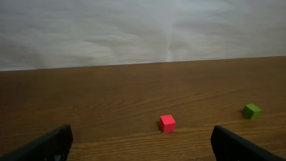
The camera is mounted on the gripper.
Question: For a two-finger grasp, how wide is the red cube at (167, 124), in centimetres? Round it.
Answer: Probably around 3 centimetres.

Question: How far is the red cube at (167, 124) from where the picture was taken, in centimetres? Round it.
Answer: Depth: 31 centimetres.

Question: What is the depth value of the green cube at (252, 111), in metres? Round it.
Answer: Roughly 0.35 metres.

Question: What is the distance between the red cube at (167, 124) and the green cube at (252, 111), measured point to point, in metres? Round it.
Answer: Approximately 0.22 metres.

